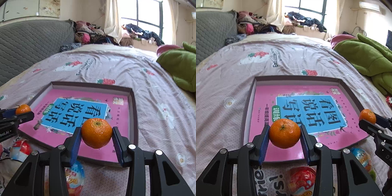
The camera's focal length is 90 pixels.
the tangerine located at x=284, y=133 to the shallow dark box located at x=296, y=78 dist:
21.6 cm.
viewer distance to the shallow dark box located at x=296, y=78:
28.5 cm.
depth to the tangerine located at x=284, y=133:
9.3 cm.
